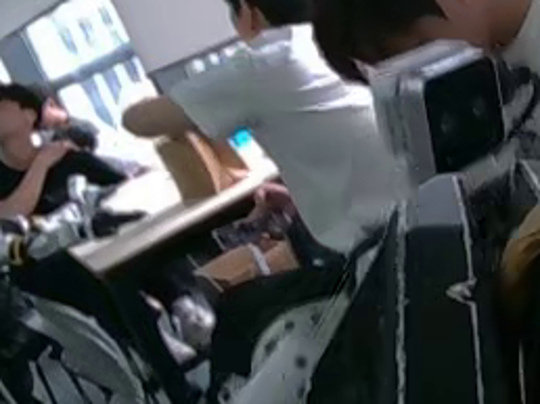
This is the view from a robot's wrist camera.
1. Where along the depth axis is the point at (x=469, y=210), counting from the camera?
approx. 7.7 centimeters
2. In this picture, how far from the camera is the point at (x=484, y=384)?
approx. 6.1 centimeters
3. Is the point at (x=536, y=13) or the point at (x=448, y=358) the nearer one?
the point at (x=448, y=358)
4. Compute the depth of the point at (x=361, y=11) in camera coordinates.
approx. 90.4 centimeters
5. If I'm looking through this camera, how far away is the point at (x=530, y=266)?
approx. 7.2 centimeters
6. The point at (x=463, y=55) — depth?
approx. 29.1 centimeters
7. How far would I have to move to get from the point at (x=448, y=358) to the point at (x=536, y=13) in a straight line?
approx. 91.1 centimeters
